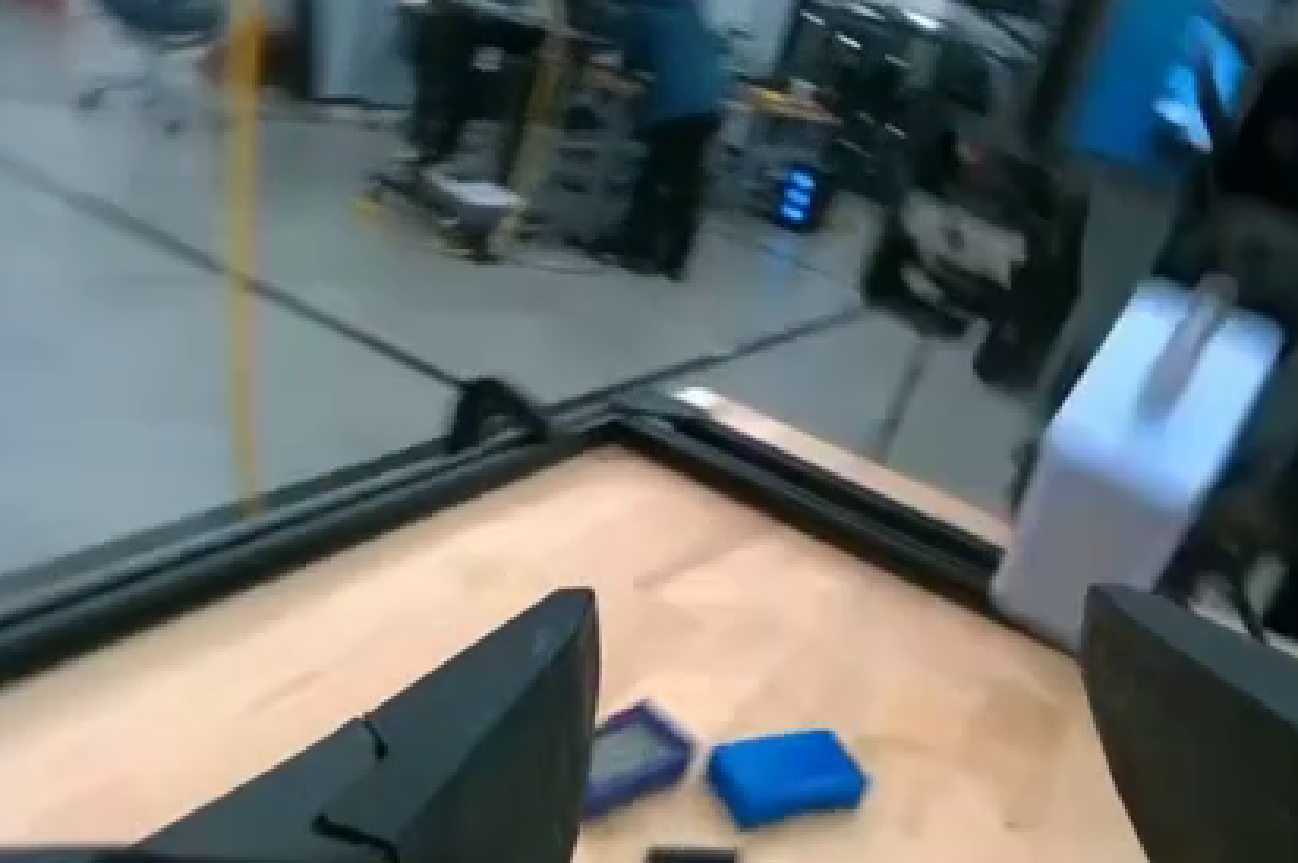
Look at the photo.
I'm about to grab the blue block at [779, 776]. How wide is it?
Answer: ~3.3 cm.
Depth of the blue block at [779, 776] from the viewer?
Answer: ~41.4 cm.
